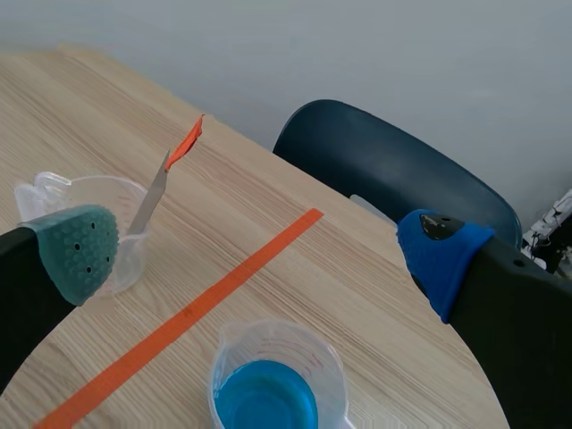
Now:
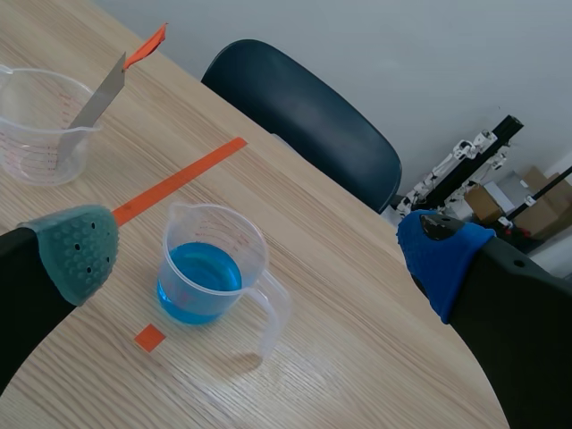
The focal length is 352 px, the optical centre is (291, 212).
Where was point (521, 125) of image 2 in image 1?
out of view
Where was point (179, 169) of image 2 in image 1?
[246, 256]
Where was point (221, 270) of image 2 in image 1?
[293, 393]
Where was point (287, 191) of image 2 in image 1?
[374, 270]
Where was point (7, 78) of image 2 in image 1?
[66, 189]
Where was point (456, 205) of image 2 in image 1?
out of view
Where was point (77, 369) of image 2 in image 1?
out of view
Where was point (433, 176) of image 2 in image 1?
[556, 212]
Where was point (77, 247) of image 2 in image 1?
on the gripper
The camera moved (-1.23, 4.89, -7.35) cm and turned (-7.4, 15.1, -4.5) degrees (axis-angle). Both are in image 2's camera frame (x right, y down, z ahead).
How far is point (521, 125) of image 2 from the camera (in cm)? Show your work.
Match in image 1: out of view, so can't triangulate
Estimated depth ≈ 155.5 cm
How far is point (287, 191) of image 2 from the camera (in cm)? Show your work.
Match in image 1: (374, 270)
Lens distortion: small
With the camera's turn undone = (374, 270) rotated by (7.4, -15.1, 4.5) degrees = (276, 225)
Disparity in y = 225 − 191 = 34 px
Pixels from centre = 225 − 212 = 13 px
Depth = (focal length × move down − pixels from centre × move ahead) / disparity = (352 × 4.89 − 13 × (-7.35)) / 34 = (1721.28 − (-95.55)) / 34 = 1816.83 / 34 = 53.4 cm
